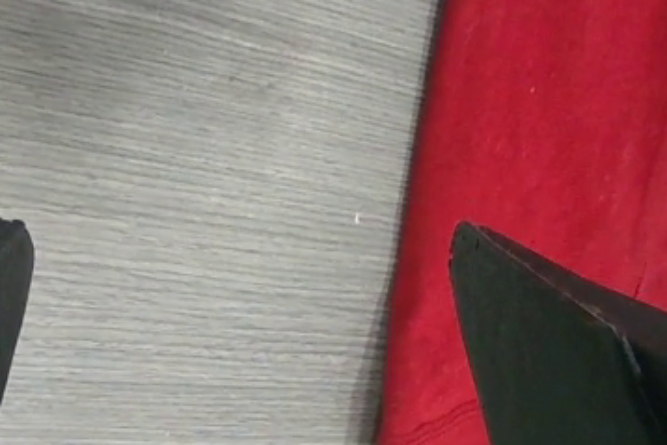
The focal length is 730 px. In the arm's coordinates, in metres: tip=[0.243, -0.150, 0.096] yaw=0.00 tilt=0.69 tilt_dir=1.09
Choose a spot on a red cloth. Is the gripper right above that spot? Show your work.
Red cloth: pixel (636, 107)
Spot straight below the gripper: (144, 136)
Offset right in the image ≈ 0.192 m
Offset up in the image ≈ -0.004 m
Image right, in the arm's axes = (cos(yaw), sin(yaw)) = (cos(0.00), sin(0.00)) = (1.000, 0.000)
Image up, in the arm's axes = (-sin(yaw), cos(yaw)) = (0.000, 1.000)
Move = offset right × image right + offset up × image up = 0.192 × (1.000, 0.000) + (-0.004) × (0.000, 1.000) = (0.192, -0.004) m
Target = tip + move = (0.243, -0.150) + (0.192, -0.004) = (0.435, -0.154) m
Distance to move = √(0.192² + (-0.004)²) = 0.192 m
Lined up (within 0.02 m)? 0.192 ≥ 0.02, so no
